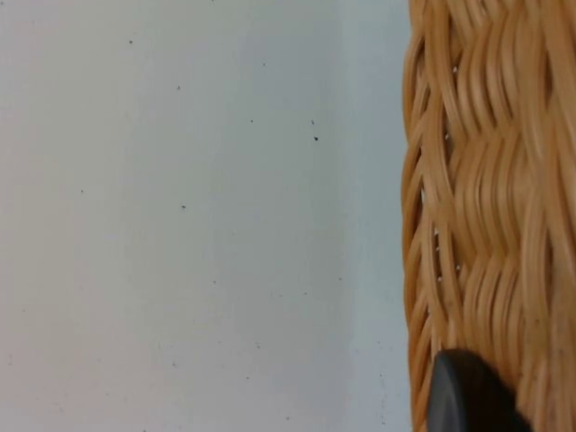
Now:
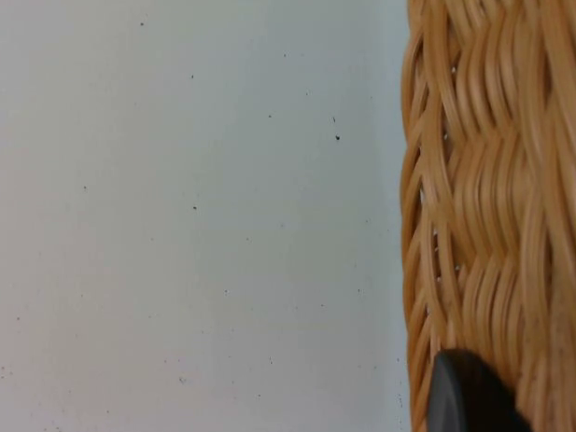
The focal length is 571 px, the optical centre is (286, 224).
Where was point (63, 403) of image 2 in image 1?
[72, 388]
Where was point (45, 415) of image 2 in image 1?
[56, 400]
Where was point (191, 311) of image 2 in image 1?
[188, 302]
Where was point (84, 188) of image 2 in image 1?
[85, 192]
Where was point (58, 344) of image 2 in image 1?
[66, 335]
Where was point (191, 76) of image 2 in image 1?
[180, 87]
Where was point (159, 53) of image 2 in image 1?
[149, 67]
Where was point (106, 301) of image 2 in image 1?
[109, 295]
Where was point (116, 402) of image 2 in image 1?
[121, 387]
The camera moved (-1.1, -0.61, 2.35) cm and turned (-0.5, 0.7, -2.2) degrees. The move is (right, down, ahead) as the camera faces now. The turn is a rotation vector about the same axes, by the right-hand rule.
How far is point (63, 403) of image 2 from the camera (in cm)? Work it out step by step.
Match in image 1: (72, 388)
Lens distortion: small
Without the rotation = (72, 388) rotated by (0.5, -0.7, 2.2) degrees = (58, 375)
Disparity in y = 375 − 403 = -28 px
Pixels from centre = 375 − 224 = 151 px
Depth = (focal length × move down − pixels from centre × move ahead) ÷ disparity = (571 × (-0.61) − 151 × 2.35) ÷ (-28) = (-348.31 − 354.85) ÷ (-28) = -703.16 ÷ (-28) = 25.1 cm
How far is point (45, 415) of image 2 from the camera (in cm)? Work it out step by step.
Match in image 1: (56, 400)
Lens distortion: small
Without the rotation = (56, 400) rotated by (0.5, -0.7, 2.2) degrees = (42, 386)
Disparity in y = 386 − 415 = -29 px
Pixels from centre = 386 − 224 = 162 px
Depth = (focal length × move down − pixels from centre × move ahead) ÷ disparity = (571 × (-0.61) − 162 × 2.35) ÷ (-29) = (-348.31 − 380.7) ÷ (-29) = -729.01 ÷ (-29) = 25.1 cm
